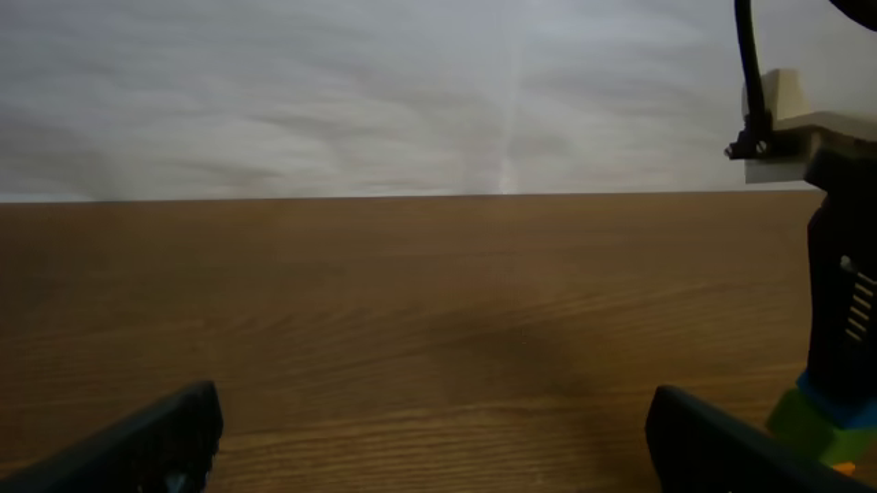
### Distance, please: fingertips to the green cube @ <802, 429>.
Approx. 239 mm

